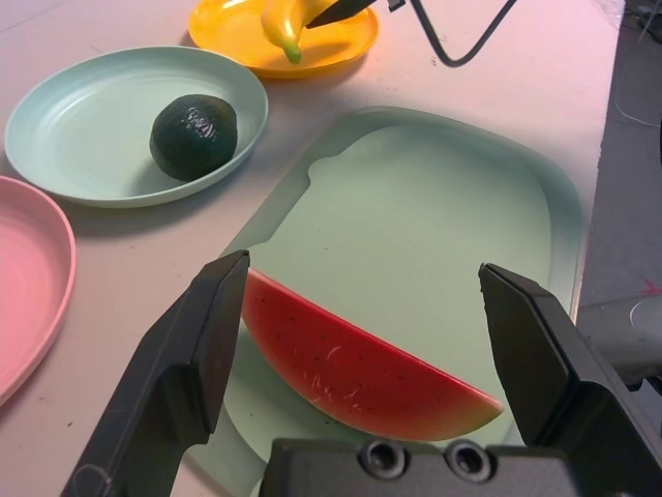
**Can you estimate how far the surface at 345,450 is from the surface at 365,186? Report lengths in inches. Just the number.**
10.1

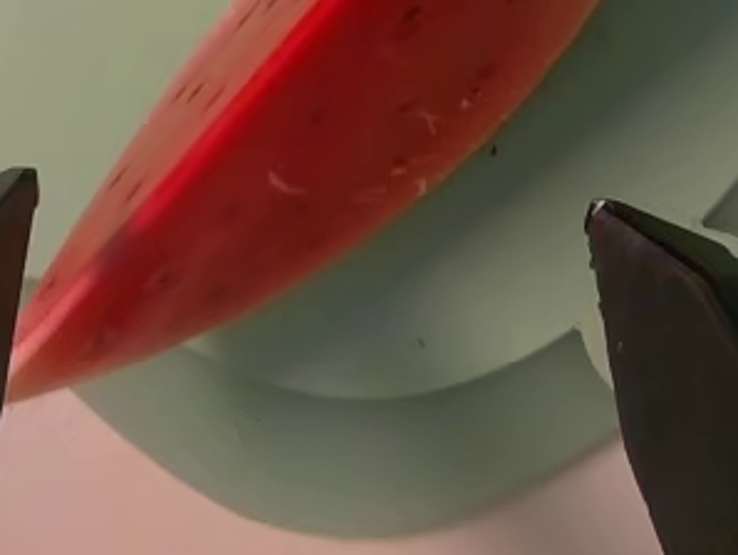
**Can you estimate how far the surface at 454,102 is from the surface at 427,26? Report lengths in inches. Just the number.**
0.6

